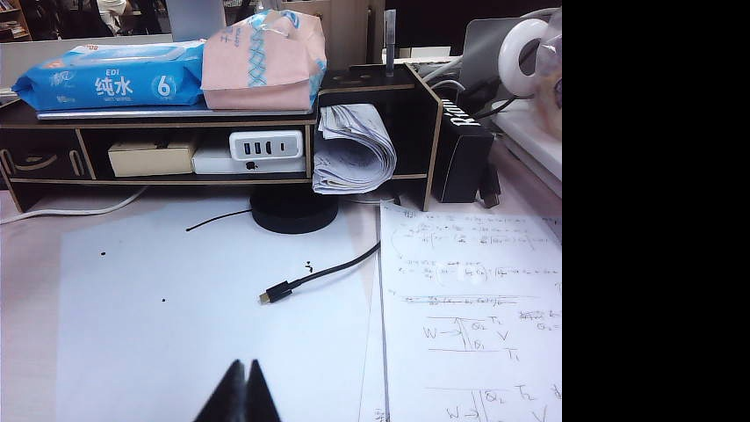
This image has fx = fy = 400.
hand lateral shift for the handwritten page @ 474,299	15.4 cm right.
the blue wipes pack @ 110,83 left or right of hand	Left.
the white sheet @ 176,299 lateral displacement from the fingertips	8.7 cm left.
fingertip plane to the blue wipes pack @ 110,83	34.6 cm.
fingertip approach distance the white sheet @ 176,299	18.4 cm.
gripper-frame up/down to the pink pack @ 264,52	0.9 cm up.
